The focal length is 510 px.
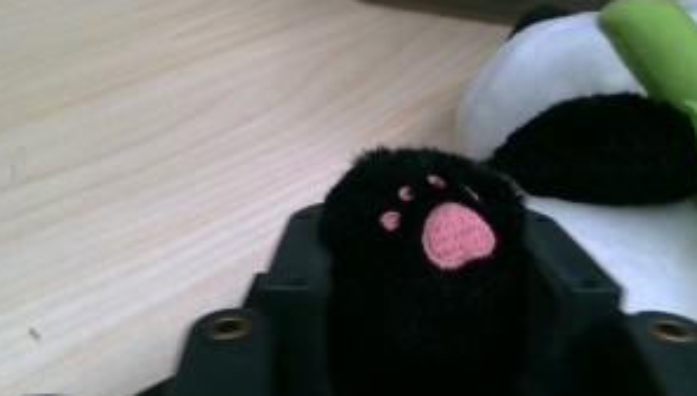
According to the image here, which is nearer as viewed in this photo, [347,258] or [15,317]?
[347,258]

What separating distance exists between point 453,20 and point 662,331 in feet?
0.922

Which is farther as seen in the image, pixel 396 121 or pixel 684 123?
pixel 396 121

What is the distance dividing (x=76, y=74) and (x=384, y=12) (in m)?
0.172

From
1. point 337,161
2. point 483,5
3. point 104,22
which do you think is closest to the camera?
point 337,161

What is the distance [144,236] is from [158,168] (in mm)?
35

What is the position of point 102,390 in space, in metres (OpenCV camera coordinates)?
(-0.087, 0.068, 0.182)

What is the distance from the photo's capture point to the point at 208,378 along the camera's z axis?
0.060 meters

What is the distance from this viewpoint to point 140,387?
0.183 meters

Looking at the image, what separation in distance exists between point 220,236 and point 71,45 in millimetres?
137

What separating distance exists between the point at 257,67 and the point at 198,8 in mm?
55

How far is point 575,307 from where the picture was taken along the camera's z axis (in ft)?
0.230

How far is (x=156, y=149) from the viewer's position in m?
0.240

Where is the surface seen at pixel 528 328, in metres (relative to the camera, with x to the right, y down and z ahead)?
(0.029, 0.021, 0.081)

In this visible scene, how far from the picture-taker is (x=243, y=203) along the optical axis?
0.230 metres

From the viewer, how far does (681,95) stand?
4.51 inches

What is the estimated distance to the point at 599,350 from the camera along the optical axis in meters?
0.071

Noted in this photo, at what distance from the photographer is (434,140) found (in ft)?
0.858

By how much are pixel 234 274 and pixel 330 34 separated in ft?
0.509

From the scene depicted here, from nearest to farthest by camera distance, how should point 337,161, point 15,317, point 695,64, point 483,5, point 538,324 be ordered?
1. point 538,324
2. point 695,64
3. point 15,317
4. point 337,161
5. point 483,5

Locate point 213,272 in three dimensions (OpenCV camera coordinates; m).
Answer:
(-0.055, 0.030, 0.210)

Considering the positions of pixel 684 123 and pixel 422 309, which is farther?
pixel 684 123

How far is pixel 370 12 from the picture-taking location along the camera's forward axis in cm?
31.0
